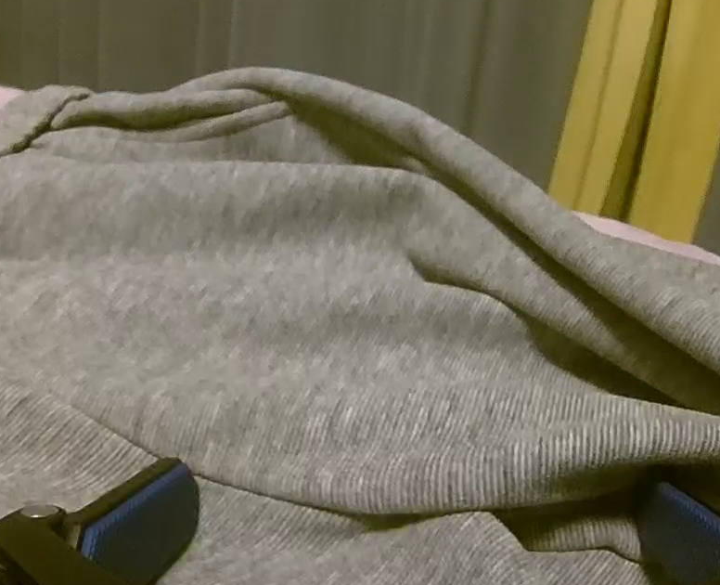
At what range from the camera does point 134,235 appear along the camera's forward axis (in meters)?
0.20

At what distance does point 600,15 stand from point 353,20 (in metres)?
0.38

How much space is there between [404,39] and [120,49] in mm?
541

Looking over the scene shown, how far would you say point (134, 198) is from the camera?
20.8cm

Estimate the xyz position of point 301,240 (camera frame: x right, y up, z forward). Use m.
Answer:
(-0.016, 0.014, 0.189)

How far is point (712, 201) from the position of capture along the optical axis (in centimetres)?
91.3

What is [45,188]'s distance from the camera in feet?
0.70

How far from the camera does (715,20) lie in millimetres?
815

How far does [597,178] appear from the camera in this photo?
96.9 cm

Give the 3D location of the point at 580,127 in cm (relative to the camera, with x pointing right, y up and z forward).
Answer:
(31.9, 24.2, 95.8)

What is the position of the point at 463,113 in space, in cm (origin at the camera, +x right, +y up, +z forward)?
(15.5, 27.2, 102.5)

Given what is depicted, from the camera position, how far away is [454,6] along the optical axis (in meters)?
0.95

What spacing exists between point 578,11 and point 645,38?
0.10 meters

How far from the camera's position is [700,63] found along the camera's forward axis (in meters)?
0.85

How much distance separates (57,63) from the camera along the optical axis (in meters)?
1.24
